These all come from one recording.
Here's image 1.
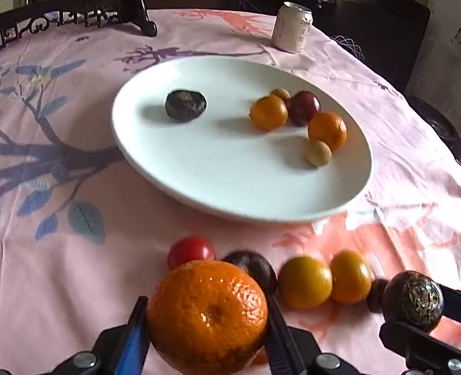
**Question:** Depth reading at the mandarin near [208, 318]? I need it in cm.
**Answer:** Approximately 9.2 centimetres

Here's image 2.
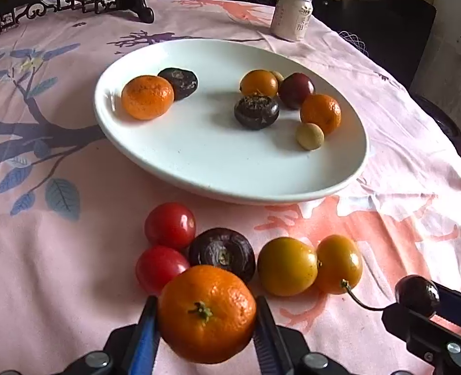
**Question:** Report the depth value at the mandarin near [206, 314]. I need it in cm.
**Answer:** Approximately 9.5 centimetres

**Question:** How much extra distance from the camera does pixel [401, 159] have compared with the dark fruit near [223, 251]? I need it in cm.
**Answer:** Approximately 13.5 centimetres

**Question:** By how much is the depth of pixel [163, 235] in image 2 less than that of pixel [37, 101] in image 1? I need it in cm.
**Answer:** 13.4 centimetres

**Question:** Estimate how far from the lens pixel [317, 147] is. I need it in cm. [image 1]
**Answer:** Approximately 27.9 centimetres

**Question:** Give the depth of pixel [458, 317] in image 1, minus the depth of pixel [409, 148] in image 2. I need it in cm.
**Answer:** -20.2 centimetres

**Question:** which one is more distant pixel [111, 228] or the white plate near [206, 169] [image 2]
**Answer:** The white plate near [206, 169]

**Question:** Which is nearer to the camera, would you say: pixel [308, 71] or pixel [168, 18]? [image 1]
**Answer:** Pixel [308, 71]

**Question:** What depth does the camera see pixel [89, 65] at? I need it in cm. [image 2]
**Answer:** Approximately 32.4 centimetres

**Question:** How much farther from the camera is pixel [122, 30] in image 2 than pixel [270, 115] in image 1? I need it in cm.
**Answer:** 12.1 centimetres

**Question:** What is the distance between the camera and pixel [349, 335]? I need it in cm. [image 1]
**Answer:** Approximately 18.6 centimetres

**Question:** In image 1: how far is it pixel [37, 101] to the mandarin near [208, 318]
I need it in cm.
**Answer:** Approximately 34.5 centimetres

